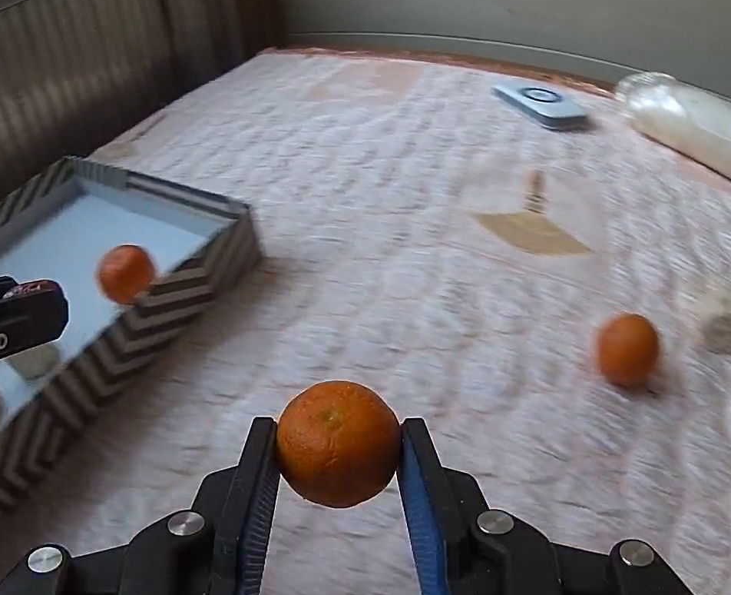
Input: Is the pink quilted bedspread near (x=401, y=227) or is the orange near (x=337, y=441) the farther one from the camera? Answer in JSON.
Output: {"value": "pink quilted bedspread"}
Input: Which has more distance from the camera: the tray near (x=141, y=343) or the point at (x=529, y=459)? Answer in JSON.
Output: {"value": "tray near (x=141, y=343)"}
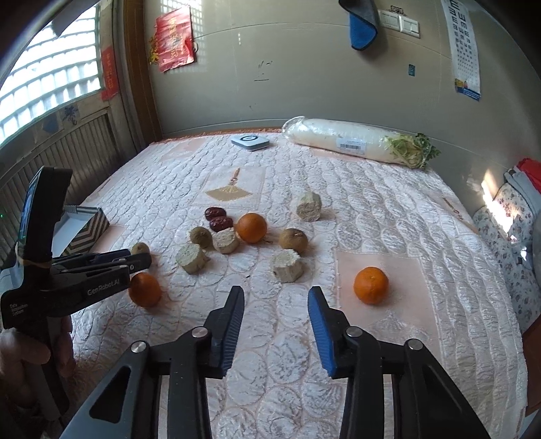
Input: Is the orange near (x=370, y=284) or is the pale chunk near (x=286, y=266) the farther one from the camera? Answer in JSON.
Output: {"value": "pale chunk"}
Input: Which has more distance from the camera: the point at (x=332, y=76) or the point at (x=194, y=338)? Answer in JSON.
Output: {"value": "point at (x=332, y=76)"}
